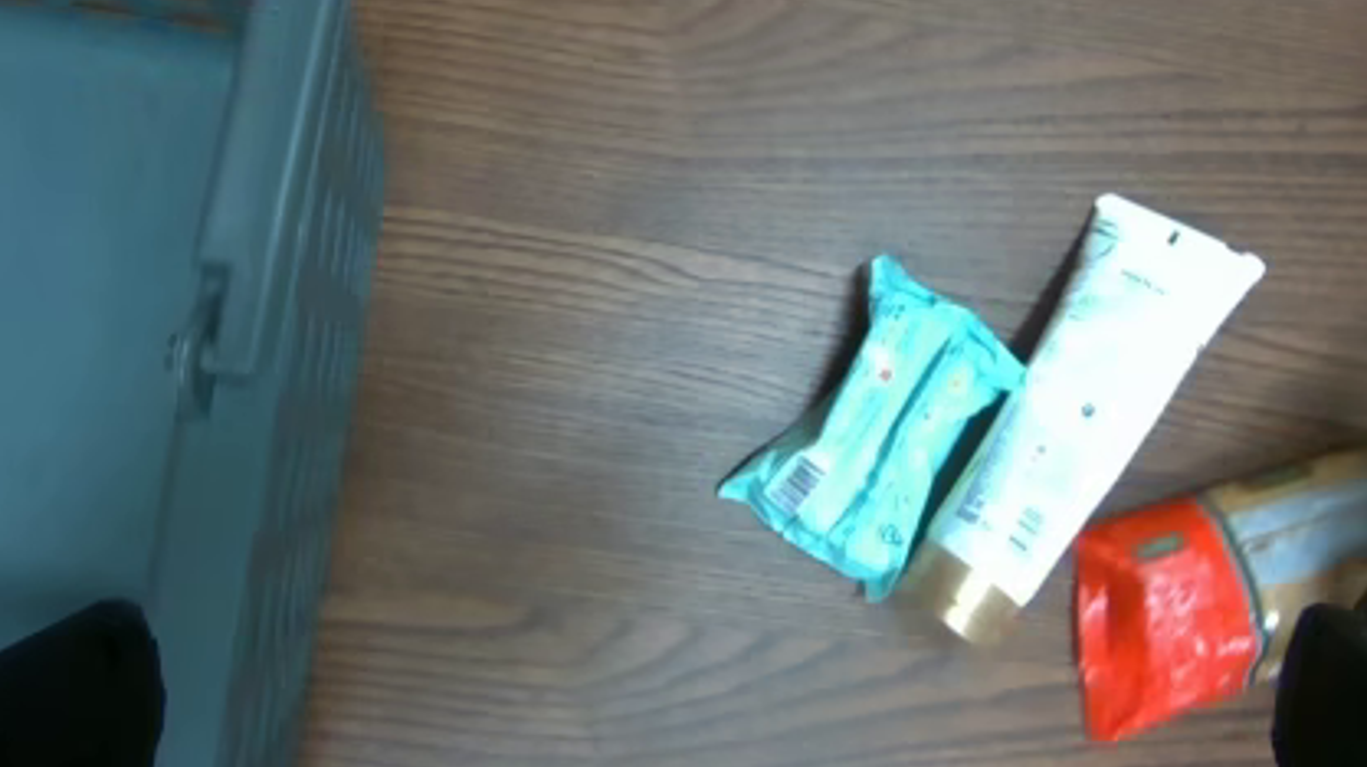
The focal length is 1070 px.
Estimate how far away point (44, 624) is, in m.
0.426
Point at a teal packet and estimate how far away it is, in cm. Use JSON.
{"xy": [834, 483], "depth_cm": 44.3}
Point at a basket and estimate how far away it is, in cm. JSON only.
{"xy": [18, 168], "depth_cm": 44.9}
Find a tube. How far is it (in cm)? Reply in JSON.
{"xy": [1162, 283], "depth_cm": 46.2}
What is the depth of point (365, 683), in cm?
44.1
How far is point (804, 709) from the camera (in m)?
0.457
